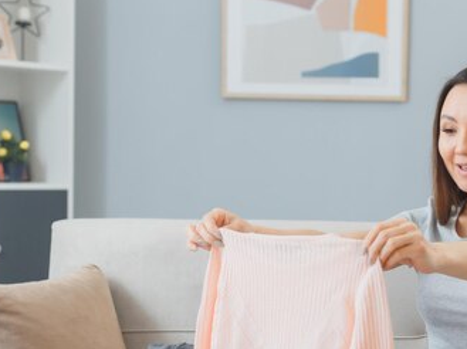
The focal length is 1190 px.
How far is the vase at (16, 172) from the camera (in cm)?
402.3
